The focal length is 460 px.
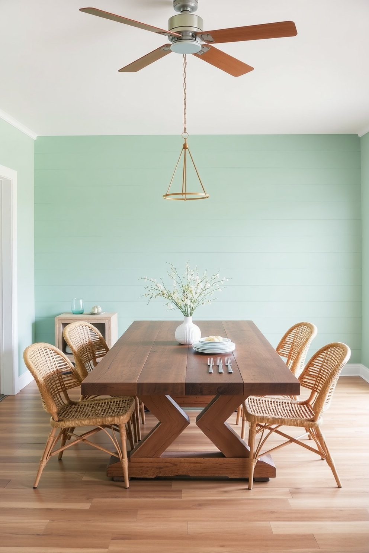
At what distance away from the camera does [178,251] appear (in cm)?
516

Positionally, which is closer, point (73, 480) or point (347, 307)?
point (73, 480)

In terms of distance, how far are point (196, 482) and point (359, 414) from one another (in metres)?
1.84

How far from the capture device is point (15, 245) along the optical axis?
179 inches

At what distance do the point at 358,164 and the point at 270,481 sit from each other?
366cm

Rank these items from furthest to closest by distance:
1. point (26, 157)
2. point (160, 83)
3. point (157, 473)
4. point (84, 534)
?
point (26, 157) → point (160, 83) → point (157, 473) → point (84, 534)

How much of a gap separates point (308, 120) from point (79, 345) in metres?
3.12

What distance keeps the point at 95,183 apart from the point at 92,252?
78 cm

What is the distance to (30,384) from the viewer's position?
491 centimetres

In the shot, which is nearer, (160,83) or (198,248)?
(160,83)

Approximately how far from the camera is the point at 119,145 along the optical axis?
16.8 feet

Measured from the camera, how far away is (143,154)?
512cm

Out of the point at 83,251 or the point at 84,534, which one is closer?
the point at 84,534

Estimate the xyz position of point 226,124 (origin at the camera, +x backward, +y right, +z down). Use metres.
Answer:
(-4.69, 0.43, -1.57)

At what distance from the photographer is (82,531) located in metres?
2.30

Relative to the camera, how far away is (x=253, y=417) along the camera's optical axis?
2697 mm

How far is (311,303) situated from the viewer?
202 inches

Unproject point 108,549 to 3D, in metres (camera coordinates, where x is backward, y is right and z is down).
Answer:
(-2.17, -0.36, 1.30)

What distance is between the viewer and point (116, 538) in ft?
7.37

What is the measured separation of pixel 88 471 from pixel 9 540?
0.74 m

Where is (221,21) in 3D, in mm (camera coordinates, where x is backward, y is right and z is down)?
(-2594, 209, -1453)

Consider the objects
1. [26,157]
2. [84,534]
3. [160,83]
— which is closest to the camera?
[84,534]

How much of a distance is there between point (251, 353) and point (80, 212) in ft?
9.68
